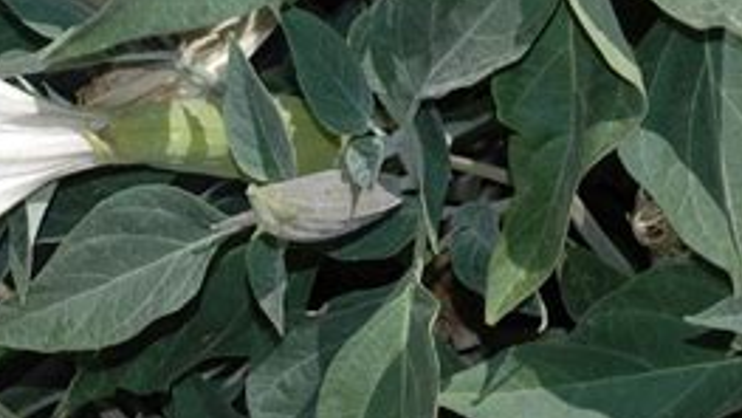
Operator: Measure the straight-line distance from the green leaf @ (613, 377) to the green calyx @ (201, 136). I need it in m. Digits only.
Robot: 0.16
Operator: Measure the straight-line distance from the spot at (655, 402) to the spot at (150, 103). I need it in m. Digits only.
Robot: 0.19
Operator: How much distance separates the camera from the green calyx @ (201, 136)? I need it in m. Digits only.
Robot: 1.24
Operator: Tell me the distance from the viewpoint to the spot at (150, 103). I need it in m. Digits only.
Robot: 1.25
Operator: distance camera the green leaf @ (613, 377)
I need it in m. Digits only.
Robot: 1.24
